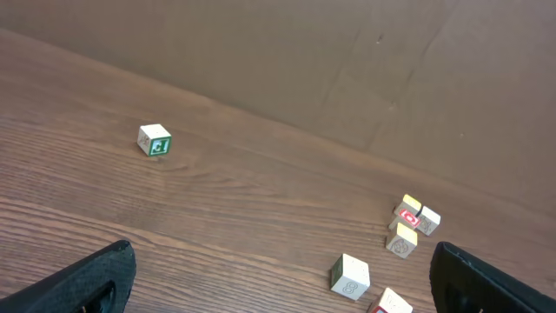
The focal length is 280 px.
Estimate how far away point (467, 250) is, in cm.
47.2
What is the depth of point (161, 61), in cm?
57.2
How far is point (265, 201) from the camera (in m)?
0.384
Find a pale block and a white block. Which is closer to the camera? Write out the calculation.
Pale block: pixel (429, 217), depth ~ 45.4 cm
White block: pixel (402, 237), depth ~ 38.0 cm
Depths: 38.0 < 45.4
Closer: white block
